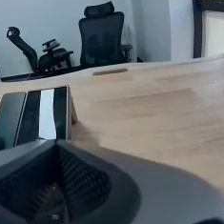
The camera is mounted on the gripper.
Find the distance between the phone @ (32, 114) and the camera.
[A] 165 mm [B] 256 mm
A
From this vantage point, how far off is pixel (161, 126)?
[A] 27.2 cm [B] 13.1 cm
A
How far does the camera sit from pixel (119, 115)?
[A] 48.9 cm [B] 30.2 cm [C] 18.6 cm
B
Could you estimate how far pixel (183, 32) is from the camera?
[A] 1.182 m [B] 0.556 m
A
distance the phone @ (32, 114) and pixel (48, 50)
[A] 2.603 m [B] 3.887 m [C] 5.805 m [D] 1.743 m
D
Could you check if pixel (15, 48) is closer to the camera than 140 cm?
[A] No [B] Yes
A
